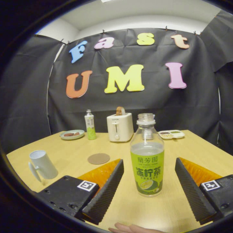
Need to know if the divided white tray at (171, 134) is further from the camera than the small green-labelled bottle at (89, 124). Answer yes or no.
no
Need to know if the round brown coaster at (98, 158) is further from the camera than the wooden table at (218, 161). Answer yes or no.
yes
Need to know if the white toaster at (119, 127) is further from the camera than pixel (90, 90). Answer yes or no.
no
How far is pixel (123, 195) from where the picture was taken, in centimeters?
18.9 cm
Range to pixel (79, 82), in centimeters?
95.1 cm
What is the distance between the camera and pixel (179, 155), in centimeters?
33.9 cm
